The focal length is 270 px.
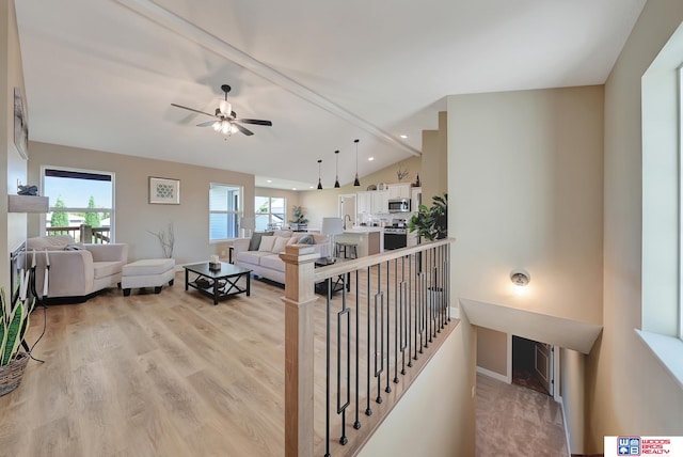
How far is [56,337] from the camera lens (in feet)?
8.68

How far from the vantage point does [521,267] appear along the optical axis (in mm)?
2803

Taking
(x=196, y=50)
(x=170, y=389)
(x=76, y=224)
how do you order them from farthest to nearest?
(x=76, y=224) > (x=196, y=50) > (x=170, y=389)

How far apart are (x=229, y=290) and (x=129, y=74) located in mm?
3040

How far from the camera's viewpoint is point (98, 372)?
82.4 inches

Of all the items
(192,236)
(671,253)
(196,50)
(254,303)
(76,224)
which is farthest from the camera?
(192,236)

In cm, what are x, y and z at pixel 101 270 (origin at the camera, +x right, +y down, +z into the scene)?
(-354, 62, 392)

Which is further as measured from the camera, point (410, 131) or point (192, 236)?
point (192, 236)

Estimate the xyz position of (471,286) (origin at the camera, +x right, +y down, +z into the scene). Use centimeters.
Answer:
(149, 67, 306)

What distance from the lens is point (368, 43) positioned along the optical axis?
91.3 inches

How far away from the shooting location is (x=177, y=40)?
2.68 meters

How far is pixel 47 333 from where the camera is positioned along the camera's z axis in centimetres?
273

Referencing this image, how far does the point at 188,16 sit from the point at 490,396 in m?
7.20

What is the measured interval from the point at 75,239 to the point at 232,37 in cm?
469

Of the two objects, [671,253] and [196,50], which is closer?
[671,253]

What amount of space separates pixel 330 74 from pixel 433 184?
267cm

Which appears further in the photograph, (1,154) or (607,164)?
(607,164)

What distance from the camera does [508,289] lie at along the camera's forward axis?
2887mm

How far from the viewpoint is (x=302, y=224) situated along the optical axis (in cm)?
1072

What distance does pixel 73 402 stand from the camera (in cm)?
177

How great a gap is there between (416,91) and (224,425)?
11.6 feet

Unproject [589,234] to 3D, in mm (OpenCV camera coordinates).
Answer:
(2346, 55, 2512)

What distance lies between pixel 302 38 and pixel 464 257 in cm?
279
